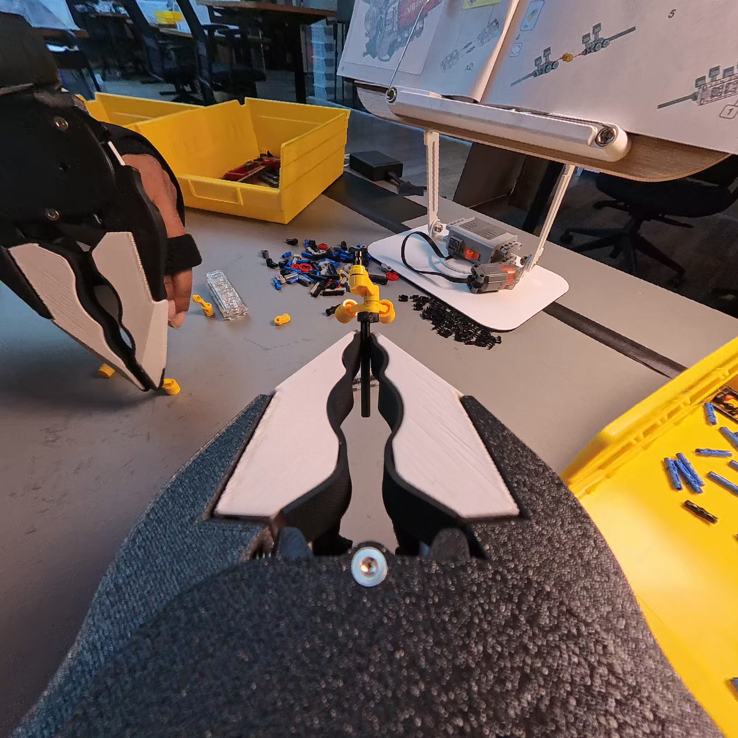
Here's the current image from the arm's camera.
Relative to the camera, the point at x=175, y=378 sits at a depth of 0.257 meters.
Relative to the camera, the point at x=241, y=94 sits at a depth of 2.845 meters.
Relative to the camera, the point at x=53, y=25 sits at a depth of 1.691 meters.
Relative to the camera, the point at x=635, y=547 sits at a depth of 0.184 meters.
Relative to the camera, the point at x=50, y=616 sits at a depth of 0.153 meters.
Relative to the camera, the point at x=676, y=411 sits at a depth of 0.166 meters.
